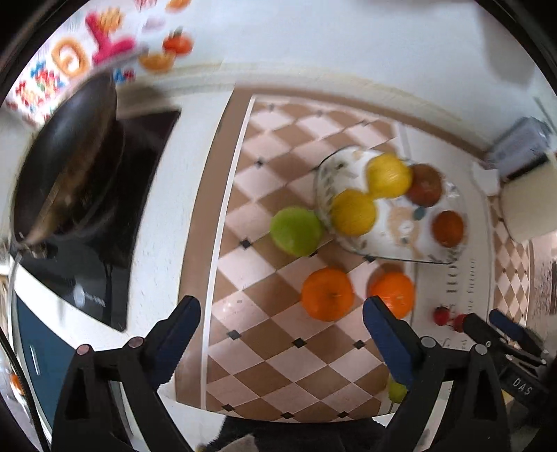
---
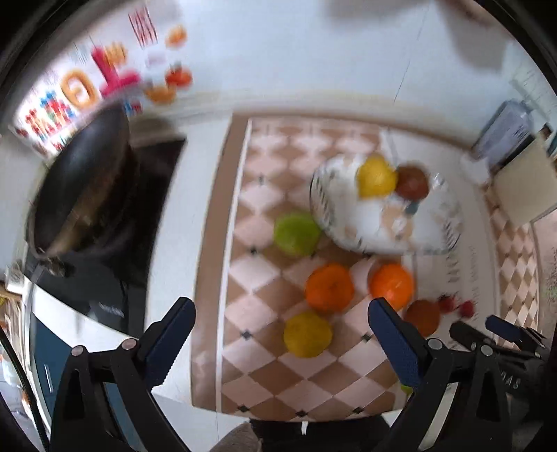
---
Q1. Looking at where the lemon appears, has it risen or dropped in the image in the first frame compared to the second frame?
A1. risen

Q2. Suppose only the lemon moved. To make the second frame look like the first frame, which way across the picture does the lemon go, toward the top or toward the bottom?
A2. toward the top

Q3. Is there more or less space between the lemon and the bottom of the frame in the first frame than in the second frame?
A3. more

